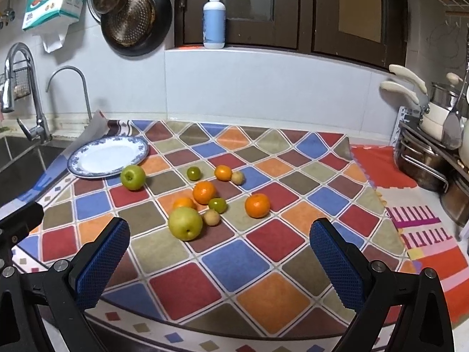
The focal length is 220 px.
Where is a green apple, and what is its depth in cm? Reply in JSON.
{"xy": [133, 177], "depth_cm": 37.8}
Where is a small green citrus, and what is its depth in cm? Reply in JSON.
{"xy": [217, 205], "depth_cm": 34.0}
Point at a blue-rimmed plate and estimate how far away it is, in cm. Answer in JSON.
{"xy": [81, 165], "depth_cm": 46.1}
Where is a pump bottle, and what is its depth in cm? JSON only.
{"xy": [214, 21], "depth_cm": 49.3}
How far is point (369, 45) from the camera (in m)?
0.497
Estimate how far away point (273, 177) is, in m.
0.448
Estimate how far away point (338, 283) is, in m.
0.071
